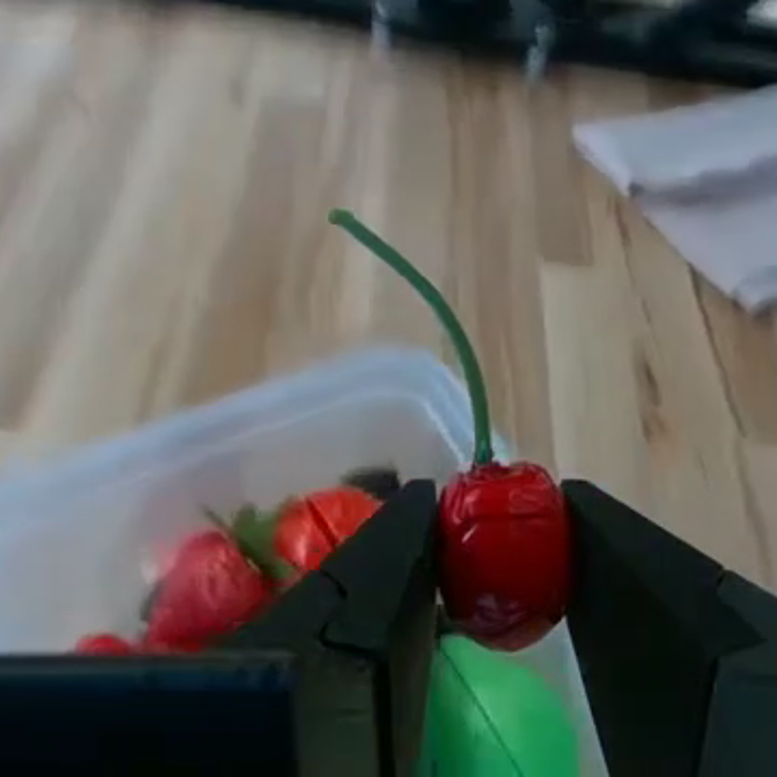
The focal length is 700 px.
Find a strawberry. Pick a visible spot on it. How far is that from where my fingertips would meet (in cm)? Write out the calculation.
Where the fingertips would meet: at (510, 518), depth ~ 11.0 cm
Strawberry: at (212, 585), depth ~ 21.1 cm
Ahead = object depth - fingertip depth = 21.1 - 11.0 = 10.1 cm
Right of the fingertips ~ -8.1 cm
Down from the fingertips ~ 3.8 cm
Distance = sqrt(ahead**2 + right**2 + down**2) = sqrt(10.1**2 + (-8.1)**2 + 3.8**2) = 13.5 cm
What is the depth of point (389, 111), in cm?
43.9
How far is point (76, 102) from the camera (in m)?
0.40
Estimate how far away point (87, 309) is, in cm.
32.1
